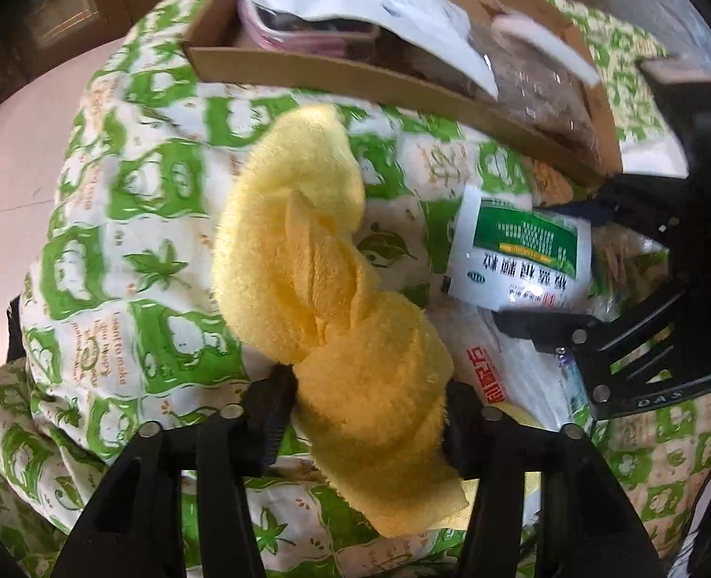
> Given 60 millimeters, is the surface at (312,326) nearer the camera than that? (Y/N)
N
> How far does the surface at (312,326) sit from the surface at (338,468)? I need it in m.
around 0.047 meters
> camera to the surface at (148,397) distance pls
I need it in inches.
around 3.3 inches
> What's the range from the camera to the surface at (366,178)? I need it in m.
around 0.125 meters
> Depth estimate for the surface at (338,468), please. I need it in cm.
around 8.0 centimeters
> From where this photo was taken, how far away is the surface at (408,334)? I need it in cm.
around 8.5 centimeters
